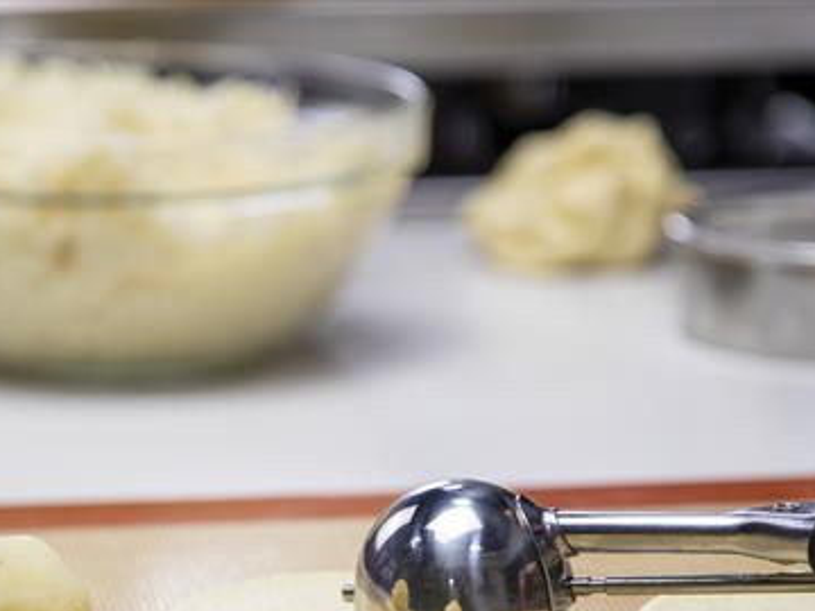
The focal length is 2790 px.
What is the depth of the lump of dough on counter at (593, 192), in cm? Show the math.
Opposite edges: (465, 200), (693, 200)
Actual size ≈ 8.8 cm
Apparent size = 693 − 465 = 228 px
Distance from the camera = focal length × actual size ÷ apparent size = 2790 × 8.8 ÷ 228 = 107.7 cm
